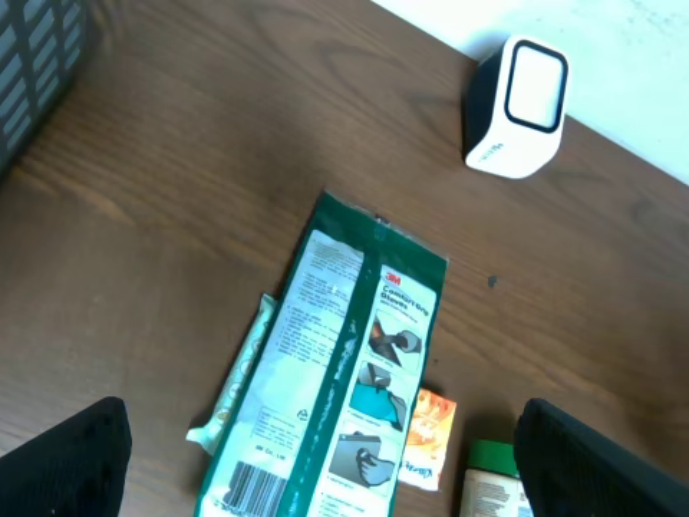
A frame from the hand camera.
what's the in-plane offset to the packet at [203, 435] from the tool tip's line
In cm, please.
Left by 8.5 centimetres; down by 19.6 centimetres
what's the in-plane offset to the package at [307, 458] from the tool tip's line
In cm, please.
Left by 0.7 centimetres; down by 19.7 centimetres
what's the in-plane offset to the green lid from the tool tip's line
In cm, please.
Right by 14.3 centimetres; down by 23.8 centimetres
